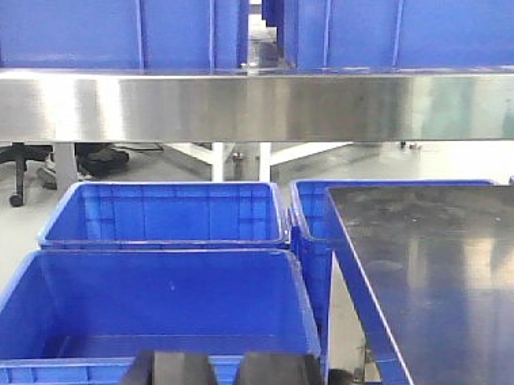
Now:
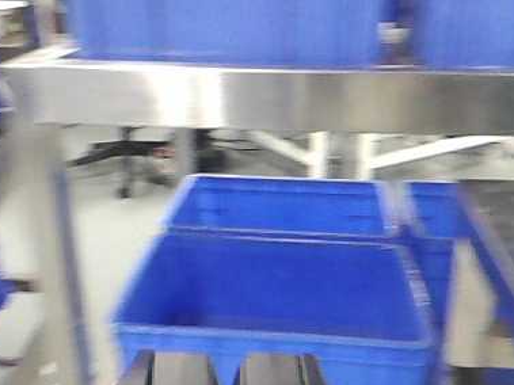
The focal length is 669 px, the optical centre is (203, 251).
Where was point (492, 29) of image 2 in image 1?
[363, 28]
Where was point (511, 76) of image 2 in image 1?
[384, 77]
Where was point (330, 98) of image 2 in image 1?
[199, 104]
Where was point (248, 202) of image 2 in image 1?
[138, 210]
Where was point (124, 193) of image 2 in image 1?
[15, 201]
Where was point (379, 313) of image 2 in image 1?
[274, 321]
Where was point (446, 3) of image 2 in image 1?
[315, 1]
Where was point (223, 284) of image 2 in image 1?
[110, 300]
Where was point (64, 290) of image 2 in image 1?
out of view
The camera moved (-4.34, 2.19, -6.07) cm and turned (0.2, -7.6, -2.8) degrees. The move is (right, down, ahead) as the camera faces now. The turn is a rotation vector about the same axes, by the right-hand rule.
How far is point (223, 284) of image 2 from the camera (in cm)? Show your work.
In image 1: (110, 300)
Lens distortion: small
With the camera's turn undone = (110, 300) rotated by (-0.2, 7.6, 2.8) degrees = (197, 299)
Disparity in x = 197 - 223 = -26 px
Pixels from centre = 197 - 203 = -6 px
Depth = (focal length * move right - pixels from centre * move ahead) / disparity = (669 * (-4.34) - (-6) * (-6.07)) / (-26) = (-2903.46 - 36.42) / (-26) = -2939.88 / (-26) = 113.1 cm
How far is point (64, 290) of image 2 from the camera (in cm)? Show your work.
In image 1: out of view, so can't triangulate
Depth ≈ 78.8 cm
